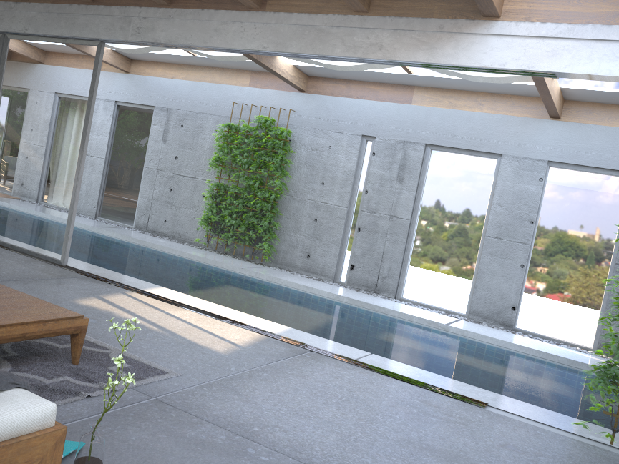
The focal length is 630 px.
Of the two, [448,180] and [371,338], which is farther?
[448,180]

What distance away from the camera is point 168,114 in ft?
40.4

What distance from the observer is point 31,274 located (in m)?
6.88

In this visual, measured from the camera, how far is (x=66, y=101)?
773cm

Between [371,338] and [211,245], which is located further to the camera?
[211,245]

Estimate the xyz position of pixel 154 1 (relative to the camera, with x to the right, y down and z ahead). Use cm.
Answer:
(-166, -248, 674)

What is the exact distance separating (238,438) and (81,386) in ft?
3.54

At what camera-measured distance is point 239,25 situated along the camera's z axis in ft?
20.9

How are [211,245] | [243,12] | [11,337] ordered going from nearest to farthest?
[11,337], [243,12], [211,245]

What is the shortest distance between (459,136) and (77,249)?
5969 mm

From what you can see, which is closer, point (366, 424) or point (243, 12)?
point (366, 424)

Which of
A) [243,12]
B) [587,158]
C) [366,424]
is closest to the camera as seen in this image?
[366,424]

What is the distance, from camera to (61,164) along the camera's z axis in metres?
7.73

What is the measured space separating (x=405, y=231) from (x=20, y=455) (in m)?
8.14

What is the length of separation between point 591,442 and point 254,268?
21.0 feet

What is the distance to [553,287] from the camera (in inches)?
354

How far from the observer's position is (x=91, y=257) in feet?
29.4

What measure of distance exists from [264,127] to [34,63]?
407 cm

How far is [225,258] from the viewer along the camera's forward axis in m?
11.0

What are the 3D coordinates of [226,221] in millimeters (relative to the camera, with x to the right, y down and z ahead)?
(-1465, -191, 11184)

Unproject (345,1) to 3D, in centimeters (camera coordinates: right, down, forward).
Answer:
(31, -203, 553)

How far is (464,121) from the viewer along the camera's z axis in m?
9.58

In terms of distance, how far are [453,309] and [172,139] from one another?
20.5ft
